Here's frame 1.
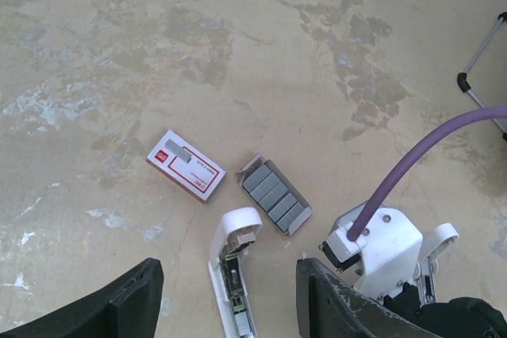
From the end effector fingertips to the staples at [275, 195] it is 10.3 inches.
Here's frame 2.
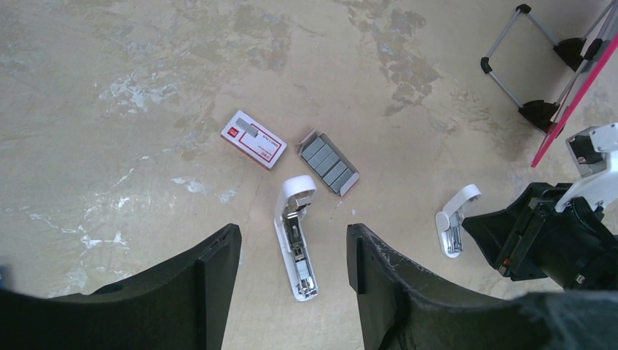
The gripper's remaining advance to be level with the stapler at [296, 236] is 4.0 inches.
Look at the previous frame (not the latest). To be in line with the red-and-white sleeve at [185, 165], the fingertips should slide 2.3 inches to the left.
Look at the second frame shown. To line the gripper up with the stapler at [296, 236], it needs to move 0.4 inches to the left.
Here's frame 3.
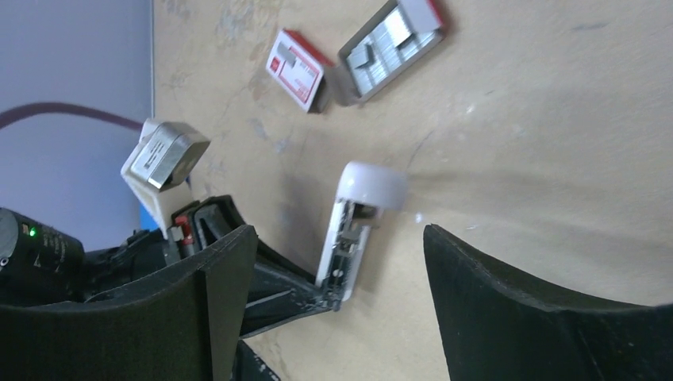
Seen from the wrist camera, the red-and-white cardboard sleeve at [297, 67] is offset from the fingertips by 1.4 inches to the left.
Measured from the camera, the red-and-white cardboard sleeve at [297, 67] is 10.7 inches away.
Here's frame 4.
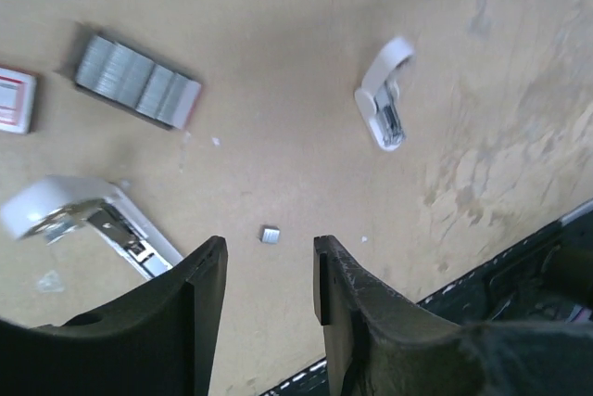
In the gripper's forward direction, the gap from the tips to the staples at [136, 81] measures 5.7 inches.
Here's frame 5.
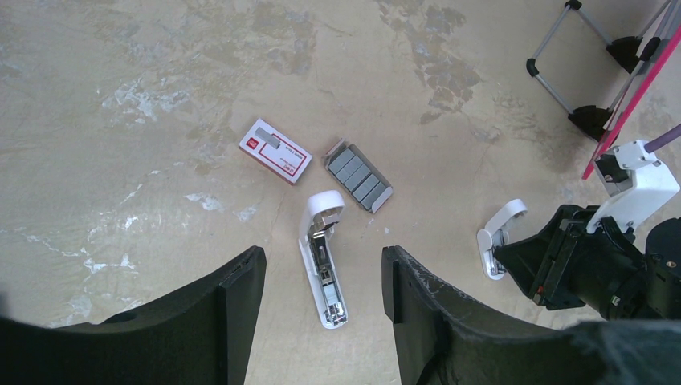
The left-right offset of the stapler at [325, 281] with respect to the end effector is 0.5 inches to the left.
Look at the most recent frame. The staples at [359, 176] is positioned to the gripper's right.
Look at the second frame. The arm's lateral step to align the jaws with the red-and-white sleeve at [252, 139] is 2.4 inches to the left.
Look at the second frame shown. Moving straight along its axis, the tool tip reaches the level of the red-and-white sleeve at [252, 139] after 7.5 inches.
